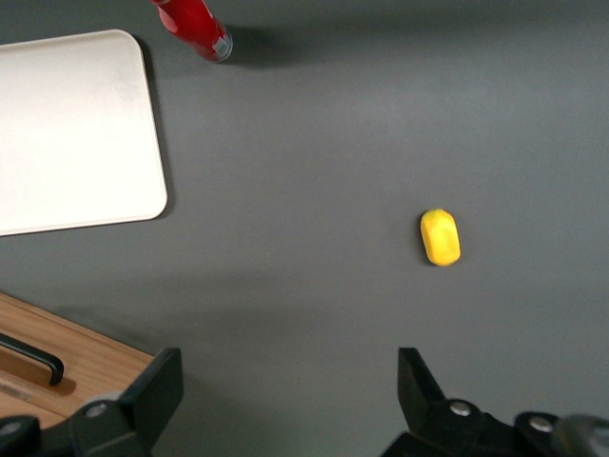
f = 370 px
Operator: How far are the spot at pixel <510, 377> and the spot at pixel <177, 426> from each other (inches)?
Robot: Around 21.4 inches, point to point.
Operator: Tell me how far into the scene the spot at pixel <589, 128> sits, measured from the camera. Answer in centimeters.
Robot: Somewhere near 50.1 centimeters.
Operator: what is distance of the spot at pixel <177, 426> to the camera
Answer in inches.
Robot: Maybe 23.8 inches.
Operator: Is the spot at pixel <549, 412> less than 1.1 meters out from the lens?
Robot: yes
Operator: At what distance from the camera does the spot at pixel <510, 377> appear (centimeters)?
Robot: The spot at pixel <510, 377> sits about 56.9 centimeters away.
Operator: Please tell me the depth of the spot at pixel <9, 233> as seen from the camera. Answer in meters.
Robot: Close to 0.558 meters.
